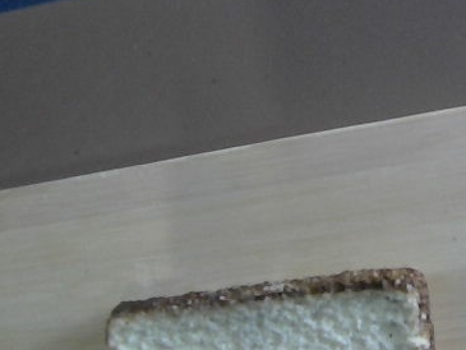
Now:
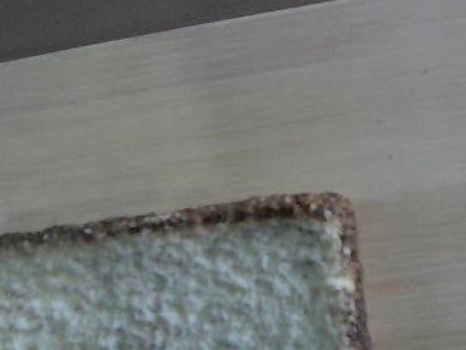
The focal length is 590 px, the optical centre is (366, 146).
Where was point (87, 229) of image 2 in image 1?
[221, 296]
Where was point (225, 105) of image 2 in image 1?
[324, 197]
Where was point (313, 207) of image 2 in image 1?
[397, 282]
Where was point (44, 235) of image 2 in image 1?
[187, 301]
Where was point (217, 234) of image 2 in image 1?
[322, 301]
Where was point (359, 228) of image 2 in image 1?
[431, 295]
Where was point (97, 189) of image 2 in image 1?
[223, 263]
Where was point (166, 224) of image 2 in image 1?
[283, 293]
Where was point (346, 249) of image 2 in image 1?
[423, 314]
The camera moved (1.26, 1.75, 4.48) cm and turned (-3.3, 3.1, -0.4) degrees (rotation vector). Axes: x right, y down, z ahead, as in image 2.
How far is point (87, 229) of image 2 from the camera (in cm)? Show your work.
Same point in image 1: (221, 296)
Lens distortion: small
Without the rotation = (221, 296) rotated by (3.3, -3.1, 0.4) degrees = (188, 261)
Disparity in x = 188 - 87 = 101 px
Pixels from centre = 188 - 366 = -178 px
Depth = (focal length · move right - pixels from centre · move ahead) / disparity = (590 · 1.26 - (-178) · 4.48) / 101 = (743.4 - (-797.44)) / 101 = 1540.84 / 101 = 15.3 cm
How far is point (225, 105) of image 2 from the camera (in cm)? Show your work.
Same point in image 1: (324, 197)
Lens distortion: small
Without the rotation = (324, 197) rotated by (3.3, -3.1, 0.4) degrees = (292, 163)
Disparity in x = 292 - 225 = 67 px
Pixels from centre = 292 - 366 = -74 px
Depth = (focal length · move right - pixels from centre · move ahead) / disparity = (590 · 1.26 - (-74) · 4.48) / 67 = (743.4 - (-331.52)) / 67 = 1074.92 / 67 = 16.0 cm
